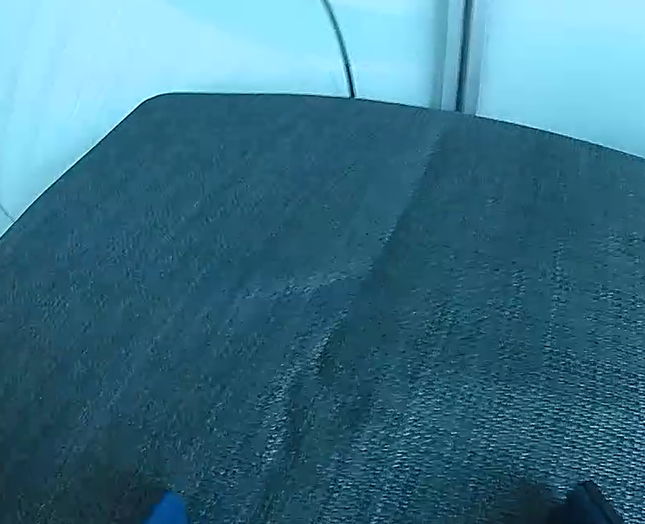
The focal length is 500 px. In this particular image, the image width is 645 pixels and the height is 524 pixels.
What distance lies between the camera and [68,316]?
16.7cm

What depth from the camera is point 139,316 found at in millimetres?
163

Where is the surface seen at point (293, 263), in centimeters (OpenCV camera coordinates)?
(-1.0, 0.0, 17.4)

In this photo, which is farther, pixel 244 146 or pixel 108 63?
pixel 108 63

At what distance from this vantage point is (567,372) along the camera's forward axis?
0.428 ft

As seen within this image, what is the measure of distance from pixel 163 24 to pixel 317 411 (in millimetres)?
310

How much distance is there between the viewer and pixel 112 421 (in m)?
0.133

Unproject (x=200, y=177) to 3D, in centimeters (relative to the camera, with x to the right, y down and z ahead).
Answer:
(-5.6, -4.0, 22.3)

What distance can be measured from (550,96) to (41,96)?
0.425 metres

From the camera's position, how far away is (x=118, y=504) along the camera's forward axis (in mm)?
114

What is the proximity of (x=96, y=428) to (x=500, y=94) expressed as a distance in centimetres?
27.2

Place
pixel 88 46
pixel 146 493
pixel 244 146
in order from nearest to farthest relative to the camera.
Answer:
pixel 146 493, pixel 244 146, pixel 88 46

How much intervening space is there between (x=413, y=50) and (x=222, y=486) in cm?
26.2

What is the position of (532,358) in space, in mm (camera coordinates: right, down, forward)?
(61, 27, 136)

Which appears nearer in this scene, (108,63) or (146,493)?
(146,493)

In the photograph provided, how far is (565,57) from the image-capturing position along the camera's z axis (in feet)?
0.807

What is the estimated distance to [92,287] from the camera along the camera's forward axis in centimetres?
17.7

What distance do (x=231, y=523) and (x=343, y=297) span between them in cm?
7.9

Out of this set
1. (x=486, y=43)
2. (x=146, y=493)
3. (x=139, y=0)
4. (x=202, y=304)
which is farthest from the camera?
(x=139, y=0)

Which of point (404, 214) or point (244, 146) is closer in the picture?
point (404, 214)

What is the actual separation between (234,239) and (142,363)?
0.060 metres

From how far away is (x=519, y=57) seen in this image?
0.258 meters

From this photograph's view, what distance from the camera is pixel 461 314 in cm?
15.0
